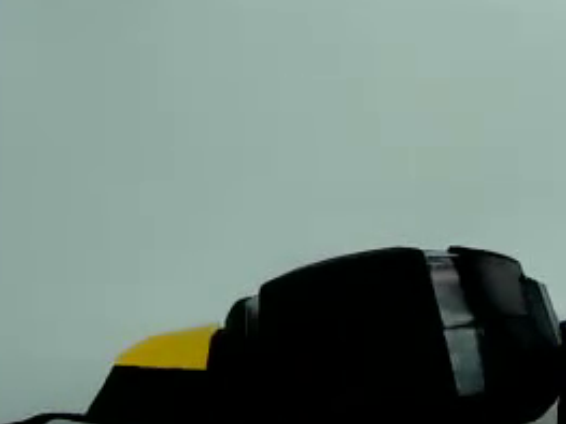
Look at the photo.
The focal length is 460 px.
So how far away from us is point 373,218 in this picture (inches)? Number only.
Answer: 7.5
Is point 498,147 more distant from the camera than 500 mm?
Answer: no
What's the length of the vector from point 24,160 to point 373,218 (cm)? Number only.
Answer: 19.1
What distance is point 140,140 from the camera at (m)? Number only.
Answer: 0.225
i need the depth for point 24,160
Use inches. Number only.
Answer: 8.9
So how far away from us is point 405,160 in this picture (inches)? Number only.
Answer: 8.1
